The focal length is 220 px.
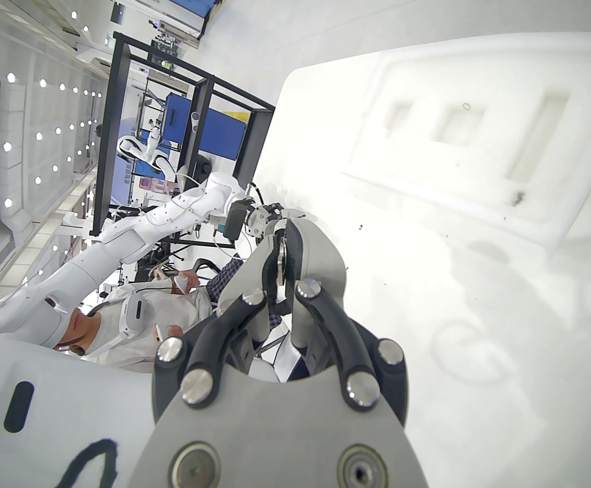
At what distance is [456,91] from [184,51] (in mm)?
6871

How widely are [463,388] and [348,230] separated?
0.277 meters

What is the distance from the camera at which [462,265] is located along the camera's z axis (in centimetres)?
26.6

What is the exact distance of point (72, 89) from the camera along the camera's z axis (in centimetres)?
427.1

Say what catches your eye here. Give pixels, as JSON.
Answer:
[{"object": "key", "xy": [281, 259]}]

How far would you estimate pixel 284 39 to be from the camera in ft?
6.282

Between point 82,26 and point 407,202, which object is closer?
point 407,202

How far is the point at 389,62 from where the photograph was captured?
0.336 m

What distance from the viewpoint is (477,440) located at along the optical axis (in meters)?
0.226

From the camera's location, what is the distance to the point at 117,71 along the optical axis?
2.498 feet

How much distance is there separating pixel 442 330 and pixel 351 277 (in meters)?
0.160

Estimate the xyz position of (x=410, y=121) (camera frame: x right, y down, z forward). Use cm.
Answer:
(18.2, -16.7, 30.9)

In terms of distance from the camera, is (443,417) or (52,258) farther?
(52,258)

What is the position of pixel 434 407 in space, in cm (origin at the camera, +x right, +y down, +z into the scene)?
(19.6, 22.4, 26.9)

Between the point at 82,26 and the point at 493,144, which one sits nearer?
the point at 493,144

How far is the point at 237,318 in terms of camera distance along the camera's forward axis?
0.078m

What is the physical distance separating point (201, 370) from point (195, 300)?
103.6cm

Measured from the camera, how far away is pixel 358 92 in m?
0.419
